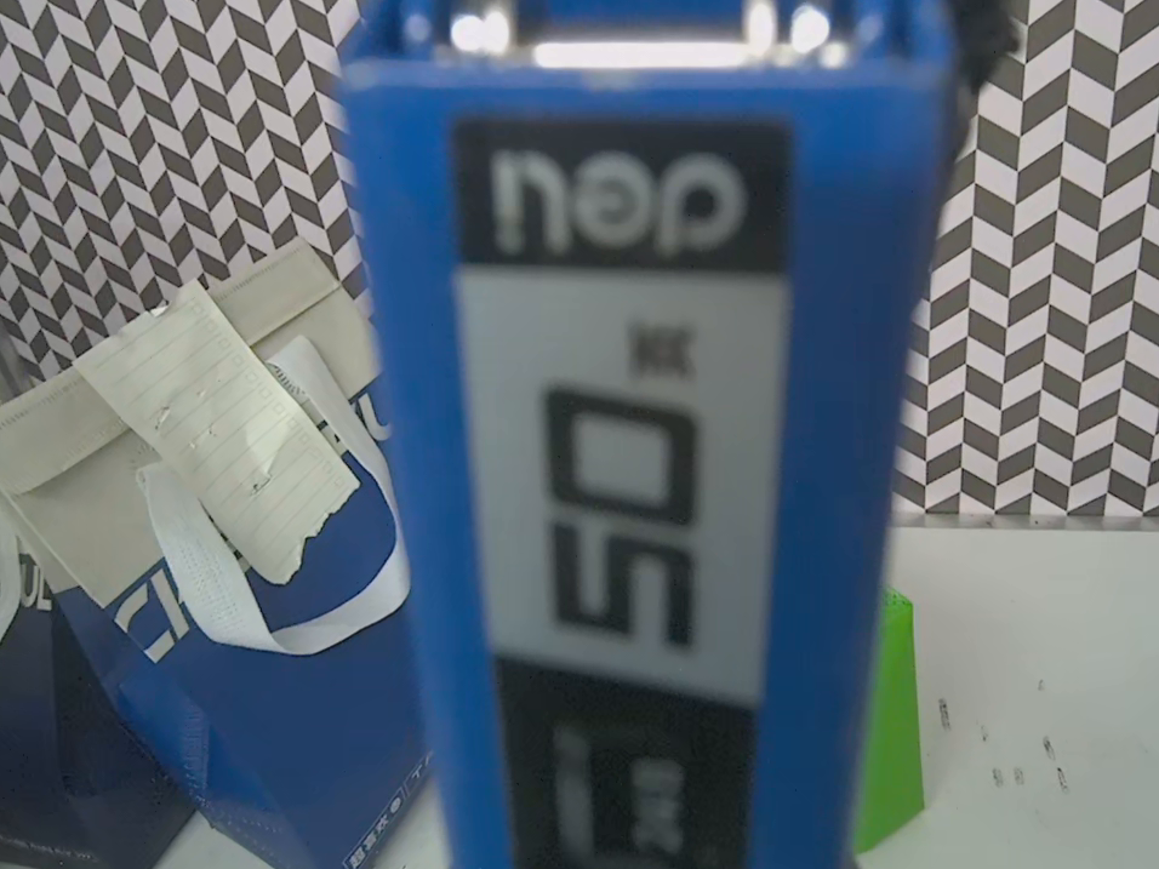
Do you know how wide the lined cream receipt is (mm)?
66 mm
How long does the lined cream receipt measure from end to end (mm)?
134 mm
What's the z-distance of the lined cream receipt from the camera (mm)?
401 mm
